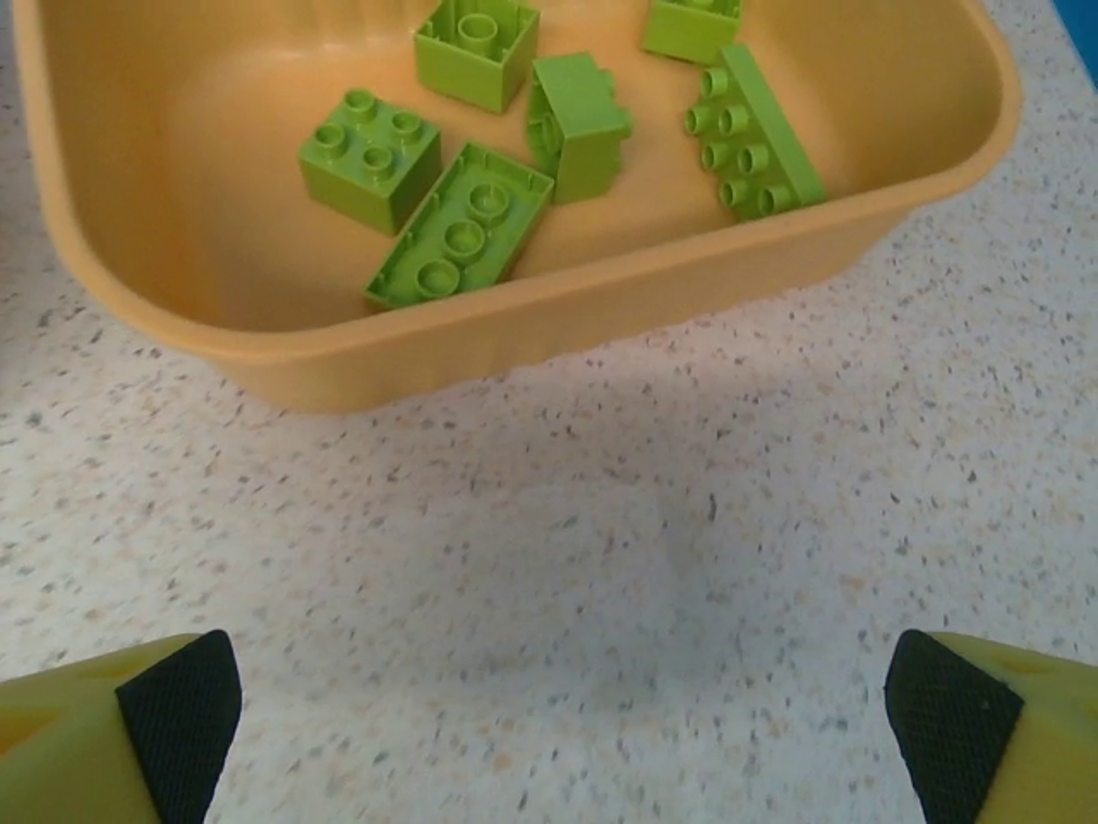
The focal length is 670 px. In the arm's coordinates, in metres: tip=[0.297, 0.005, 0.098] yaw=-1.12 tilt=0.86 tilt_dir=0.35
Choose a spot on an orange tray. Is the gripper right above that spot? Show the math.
Orange tray: pixel (174, 112)
Going straight down, the gripper lands at: (521, 684)
Gap right in the picture: about -0.116 m
Gap up in the picture: about 0.173 m
Picture right, in the arm's axes = (cos(yaw), sin(yaw)) = (cos(-1.12), sin(-1.12)) = (0.436, -0.900)
Picture up, in the arm's axes = (-sin(yaw), cos(yaw)) = (0.900, 0.436)
Move = gap right * picture right + gap up * picture up = -0.116 * (0.436, -0.900) + 0.173 * (0.900, 0.436) = (0.105, 0.180) m
Goal = tip + move = (0.297, 0.005) + (0.105, 0.180) = (0.402, 0.185) m
Distance to move = sqrt(0.105^2 + 0.180^2) = 0.208 m
Lined up (within 0.02 m)? 0.208 >= 0.02, so no
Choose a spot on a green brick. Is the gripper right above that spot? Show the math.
Green brick: pixel (371, 162)
Going straight down, the gripper lands at: (521, 684)
Gap right in the picture: about -0.048 m
Gap up in the picture: about 0.146 m
Picture right, in the arm's axes = (cos(yaw), sin(yaw)) = (cos(-1.12), sin(-1.12)) = (0.436, -0.900)
Picture up, in the arm's axes = (-sin(yaw), cos(yaw)) = (0.900, 0.436)
Move = gap right * picture right + gap up * picture up = -0.048 * (0.436, -0.900) + 0.146 * (0.900, 0.436) = (0.110, 0.107) m
Goal = tip + move = (0.297, 0.005) + (0.110, 0.107) = (0.407, 0.112) m
Distance to move = sqrt(0.110^2 + 0.107^2) = 0.153 m
Lined up (within 0.02 m)? 0.153 >= 0.02, so no
